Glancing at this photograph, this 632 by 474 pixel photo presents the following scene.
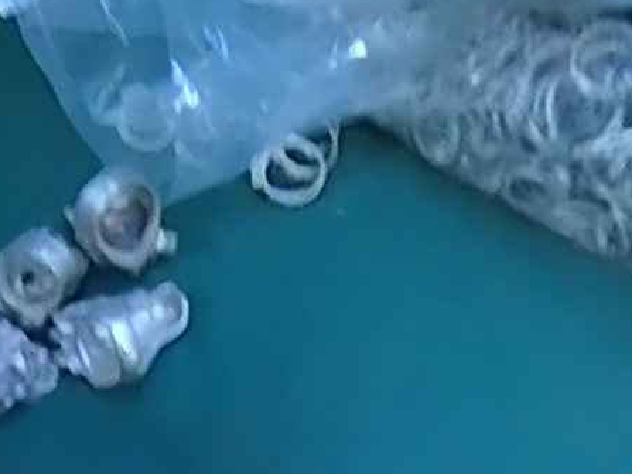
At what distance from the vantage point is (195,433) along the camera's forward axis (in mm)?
306

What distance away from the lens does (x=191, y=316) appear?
328 mm

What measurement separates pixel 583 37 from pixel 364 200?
8.5 cm

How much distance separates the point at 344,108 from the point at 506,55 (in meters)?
0.05

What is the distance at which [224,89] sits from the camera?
337 mm

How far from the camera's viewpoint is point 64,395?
12.60 inches

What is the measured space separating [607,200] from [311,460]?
0.387 ft

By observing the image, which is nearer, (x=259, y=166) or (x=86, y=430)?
(x=86, y=430)

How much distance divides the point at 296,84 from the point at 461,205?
0.221 ft

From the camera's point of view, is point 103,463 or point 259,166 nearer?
point 103,463

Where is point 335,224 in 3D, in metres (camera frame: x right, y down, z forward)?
(0.006, -0.004, 0.353)

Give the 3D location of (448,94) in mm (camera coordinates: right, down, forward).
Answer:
(39, -42, 334)

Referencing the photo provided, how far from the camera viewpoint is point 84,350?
31.6 cm

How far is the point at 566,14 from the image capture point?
1.044ft

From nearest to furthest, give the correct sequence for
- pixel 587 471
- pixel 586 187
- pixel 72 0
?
pixel 587 471 → pixel 586 187 → pixel 72 0

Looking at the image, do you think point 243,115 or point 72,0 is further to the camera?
point 72,0

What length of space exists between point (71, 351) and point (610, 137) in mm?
165

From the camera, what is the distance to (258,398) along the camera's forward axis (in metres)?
0.31

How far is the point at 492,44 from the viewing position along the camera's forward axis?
0.33m

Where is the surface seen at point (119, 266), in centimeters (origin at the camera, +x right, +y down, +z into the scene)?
(-6.0, 0.9, 33.4)

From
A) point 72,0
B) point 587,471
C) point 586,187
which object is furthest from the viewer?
point 72,0

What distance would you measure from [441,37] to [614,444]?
12.8cm

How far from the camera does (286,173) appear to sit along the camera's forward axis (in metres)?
0.36
